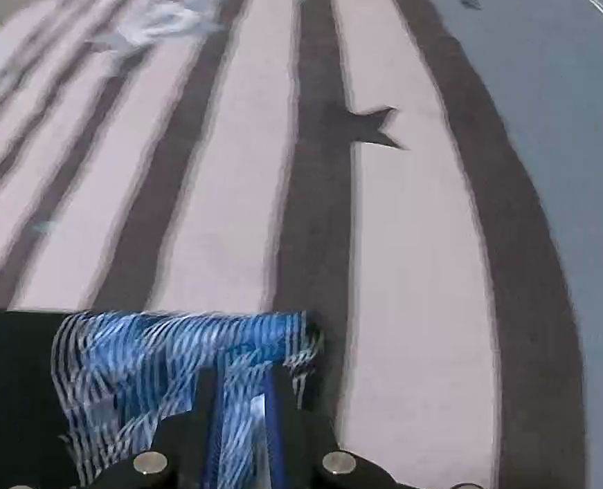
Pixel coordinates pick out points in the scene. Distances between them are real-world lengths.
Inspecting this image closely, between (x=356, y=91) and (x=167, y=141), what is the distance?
0.135 meters

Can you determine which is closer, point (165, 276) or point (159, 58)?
point (165, 276)

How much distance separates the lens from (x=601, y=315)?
0.159 metres

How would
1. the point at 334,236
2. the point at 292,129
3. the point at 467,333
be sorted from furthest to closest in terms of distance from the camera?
the point at 292,129
the point at 334,236
the point at 467,333

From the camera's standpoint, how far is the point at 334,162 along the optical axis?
242mm

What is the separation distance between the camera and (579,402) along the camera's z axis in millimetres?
139

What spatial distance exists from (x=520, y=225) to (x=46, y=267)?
0.890 ft

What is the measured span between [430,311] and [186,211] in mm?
143

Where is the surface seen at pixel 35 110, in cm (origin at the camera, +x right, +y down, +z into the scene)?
(-28.1, -15.2, 38.6)

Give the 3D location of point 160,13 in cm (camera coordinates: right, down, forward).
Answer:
(-17.1, -30.4, 48.0)

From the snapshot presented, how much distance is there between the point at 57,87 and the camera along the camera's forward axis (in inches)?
16.07

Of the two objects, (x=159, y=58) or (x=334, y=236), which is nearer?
(x=334, y=236)

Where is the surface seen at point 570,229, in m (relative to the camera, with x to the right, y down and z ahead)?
(0.138, -0.009, 0.189)

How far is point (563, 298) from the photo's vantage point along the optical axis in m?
0.168

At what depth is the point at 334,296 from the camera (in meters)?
0.189

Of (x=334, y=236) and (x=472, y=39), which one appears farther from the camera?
(x=472, y=39)

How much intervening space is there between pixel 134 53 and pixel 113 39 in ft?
0.283

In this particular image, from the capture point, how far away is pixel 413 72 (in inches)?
11.43

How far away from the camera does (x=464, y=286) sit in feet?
0.594

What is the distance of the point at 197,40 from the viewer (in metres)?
0.392

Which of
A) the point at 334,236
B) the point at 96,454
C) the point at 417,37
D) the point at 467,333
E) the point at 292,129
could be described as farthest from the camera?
the point at 417,37

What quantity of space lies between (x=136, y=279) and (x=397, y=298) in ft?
0.435

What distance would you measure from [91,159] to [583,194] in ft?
1.088
